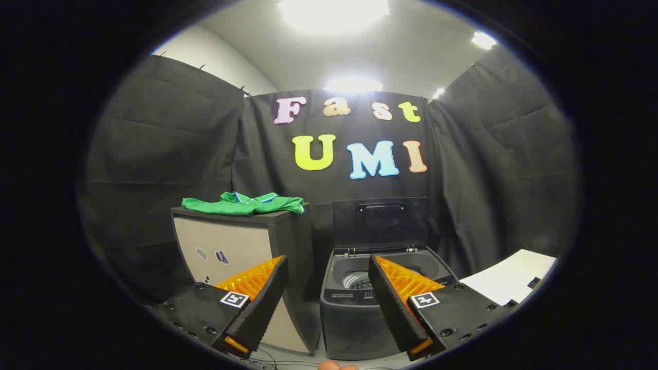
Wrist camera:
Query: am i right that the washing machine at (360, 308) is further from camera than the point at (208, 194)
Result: No
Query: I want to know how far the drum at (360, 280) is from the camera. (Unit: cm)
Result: 53.7
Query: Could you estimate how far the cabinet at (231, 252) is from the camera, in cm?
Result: 30.0
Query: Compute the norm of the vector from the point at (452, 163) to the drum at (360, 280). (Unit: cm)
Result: 112.6
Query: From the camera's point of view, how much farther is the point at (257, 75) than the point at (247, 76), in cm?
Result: 23.6
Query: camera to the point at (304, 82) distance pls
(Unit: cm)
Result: 236.3
